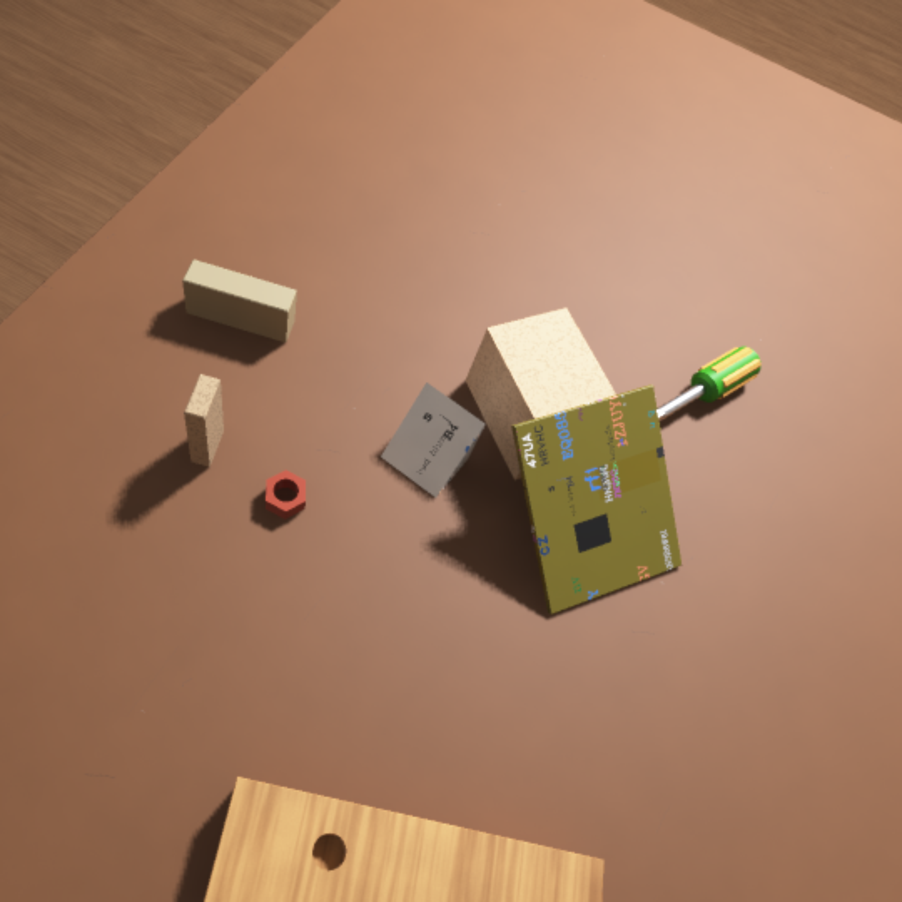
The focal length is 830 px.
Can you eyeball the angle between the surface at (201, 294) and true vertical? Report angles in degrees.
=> 1
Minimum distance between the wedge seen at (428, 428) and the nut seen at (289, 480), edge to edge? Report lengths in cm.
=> 5.9
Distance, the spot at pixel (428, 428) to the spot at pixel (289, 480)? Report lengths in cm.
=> 9.9
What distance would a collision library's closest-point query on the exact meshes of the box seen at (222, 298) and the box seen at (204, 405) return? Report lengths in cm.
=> 8.4
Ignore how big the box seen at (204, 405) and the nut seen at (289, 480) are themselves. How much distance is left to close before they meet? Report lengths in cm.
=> 4.0
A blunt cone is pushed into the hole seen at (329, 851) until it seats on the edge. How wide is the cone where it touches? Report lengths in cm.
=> 1.7
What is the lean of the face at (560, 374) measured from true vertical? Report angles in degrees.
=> 90
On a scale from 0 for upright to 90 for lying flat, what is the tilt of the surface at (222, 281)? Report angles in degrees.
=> 89
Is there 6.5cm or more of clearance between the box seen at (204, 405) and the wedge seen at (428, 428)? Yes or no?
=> Yes.
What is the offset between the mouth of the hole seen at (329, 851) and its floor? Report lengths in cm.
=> 1.4
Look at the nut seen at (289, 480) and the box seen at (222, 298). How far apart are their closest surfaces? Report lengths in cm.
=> 11.0
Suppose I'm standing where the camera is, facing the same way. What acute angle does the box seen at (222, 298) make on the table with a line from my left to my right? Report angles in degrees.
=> 12
